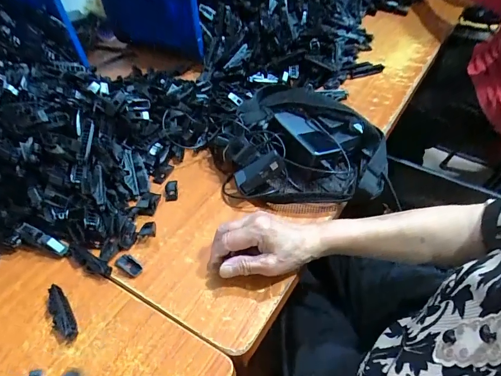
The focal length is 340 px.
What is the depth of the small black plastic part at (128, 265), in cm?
43.3
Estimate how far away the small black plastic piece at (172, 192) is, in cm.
52.6
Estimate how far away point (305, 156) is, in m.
0.506
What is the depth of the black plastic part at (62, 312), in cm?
39.5
